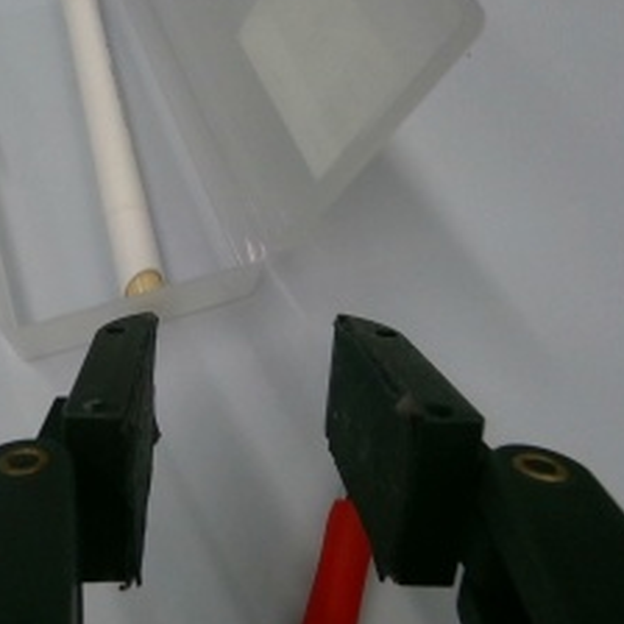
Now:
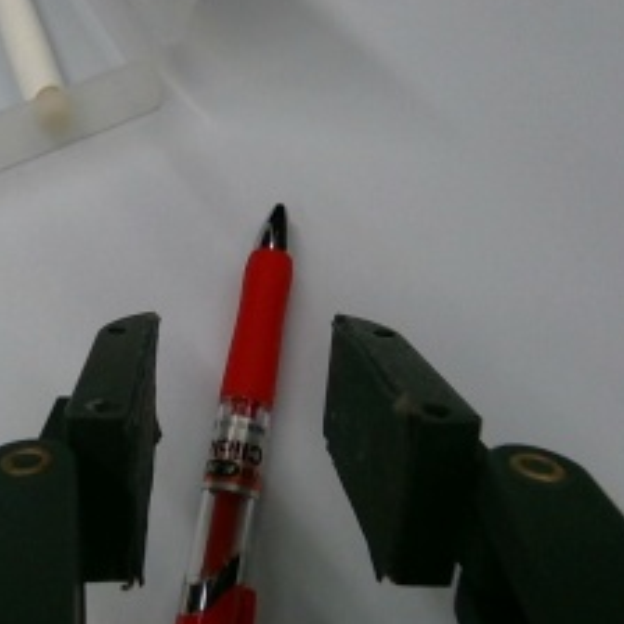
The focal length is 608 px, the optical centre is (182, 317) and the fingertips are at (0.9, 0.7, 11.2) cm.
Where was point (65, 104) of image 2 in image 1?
[162, 292]
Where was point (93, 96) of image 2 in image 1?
[192, 290]
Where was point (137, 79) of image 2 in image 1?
[240, 278]
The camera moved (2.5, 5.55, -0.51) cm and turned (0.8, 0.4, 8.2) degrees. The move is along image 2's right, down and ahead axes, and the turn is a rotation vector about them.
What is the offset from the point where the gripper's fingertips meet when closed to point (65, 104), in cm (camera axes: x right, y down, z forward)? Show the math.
In image 1: (162, 292)
Lens distortion: small
With the camera's turn undone = (162, 292) rotated by (-0.8, -0.4, -8.2) degrees = (155, 304)
Shift in y = 304 - 104 = 200 px
Pixels from centre = 304 - 317 = -13 px
Depth = (focal length × move down - pixels from centre × move ahead) / shift = (608 × 5.55 - (-13) × (-0.51)) / 200 = (3374.4 - 6.63) / 200 = 3367.77 / 200 = 16.8 cm
Right of the camera = (x - centre x) × depth / focal length = (65 - 182) × 16.8 / 608 = -3.2 cm
Down from the camera = (y - centre y) × depth / focal length = (104 - 317) × 16.8 / 608 = -5.9 cm
From the fingertips = (right, down, depth) - fingertips = (-3.2, -5.9, 16.8) - (0.9, 0.7, 11.2) = (-4.1, -6.6, 5.6) cm
Would the fingertips close on that exact spot? no
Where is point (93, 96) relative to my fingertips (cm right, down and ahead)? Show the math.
In image 1: (192, 290)
Lens distortion: small
With the camera's turn undone = (192, 290) rotated by (-0.8, -0.4, -8.2) degrees = (184, 298)
Shift in y = 298 - 96 = 202 px
Pixels from centre = 298 - 317 = -19 px
Depth = (focal length × move down - pixels from centre × move ahead) / shift = (608 × 5.55 - (-19) × (-0.51)) / 202 = (3374.4 - 9.69) / 202 = 3364.71 / 202 = 16.7 cm
Right of the camera = (x - centre x) × depth / focal length = (93 - 182) × 16.7 / 608 = -2.4 cm
Down from the camera = (y - centre y) × depth / focal length = (96 - 317) × 16.7 / 608 = -6.1 cm
From the fingertips = (right, down, depth) - fingertips = (-2.4, -6.1, 16.7) - (0.9, 0.7, 11.2) = (-3.3, -6.8, 5.5) cm
Would the fingertips close on that exact spot? no
